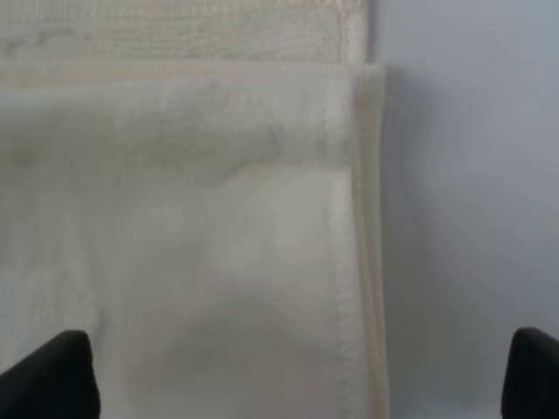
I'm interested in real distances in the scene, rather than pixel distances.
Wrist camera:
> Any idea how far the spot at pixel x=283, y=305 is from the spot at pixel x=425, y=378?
0.051 m.
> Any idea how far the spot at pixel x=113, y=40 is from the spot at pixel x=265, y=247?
0.071 m.
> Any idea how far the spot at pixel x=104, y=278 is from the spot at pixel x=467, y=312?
0.108 m.
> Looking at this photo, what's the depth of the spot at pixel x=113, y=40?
0.149 m.
